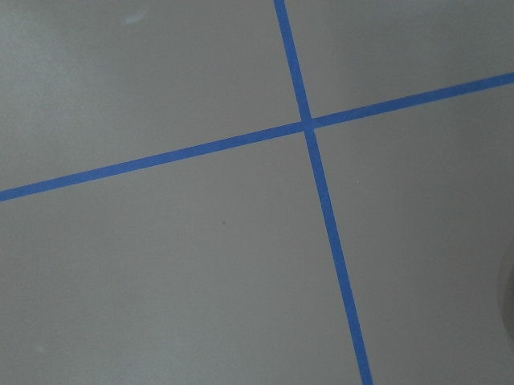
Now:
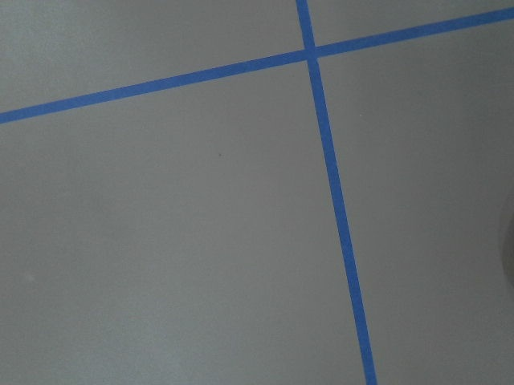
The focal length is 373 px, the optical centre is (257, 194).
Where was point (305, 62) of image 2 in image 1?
[302, 133]
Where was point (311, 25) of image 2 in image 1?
[306, 98]
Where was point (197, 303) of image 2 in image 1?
[206, 370]
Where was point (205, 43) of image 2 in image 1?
[206, 118]
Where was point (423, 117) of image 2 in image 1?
[418, 182]
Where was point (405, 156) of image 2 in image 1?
[402, 219]
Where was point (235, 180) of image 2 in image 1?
[239, 247]
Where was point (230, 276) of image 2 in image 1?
[237, 341]
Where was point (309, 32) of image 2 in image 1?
[305, 105]
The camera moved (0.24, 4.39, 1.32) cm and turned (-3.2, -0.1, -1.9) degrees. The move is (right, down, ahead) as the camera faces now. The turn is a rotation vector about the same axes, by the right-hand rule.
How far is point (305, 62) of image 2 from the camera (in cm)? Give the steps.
Same point in image 1: (302, 133)
Lens distortion: small
Corrected for the turn = (302, 133) rotated by (3.2, 0.1, 1.9) degrees = (306, 113)
Disparity in y = 113 − 62 = 51 px
Pixels from centre = 113 − 194 = -81 px
Depth = (focal length × move down − pixels from centre × move ahead) ÷ disparity = (373 × 4.39 − (-81) × 1.32) ÷ 51 = (1637.47 − (-106.92)) ÷ 51 = 1744.39 ÷ 51 = 34.2 cm
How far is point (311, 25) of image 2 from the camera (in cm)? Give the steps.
Same point in image 1: (306, 98)
Lens distortion: small
Corrected for the turn = (306, 98) rotated by (3.2, 0.1, 1.9) degrees = (311, 77)
Disparity in y = 77 − 25 = 52 px
Pixels from centre = 77 − 194 = -117 px
Depth = (focal length × move down − pixels from centre × move ahead) ÷ disparity = (373 × 4.39 − (-117) × 1.32) ÷ 52 = (1637.47 − (-154.44)) ÷ 52 = 1791.91 ÷ 52 = 34.5 cm
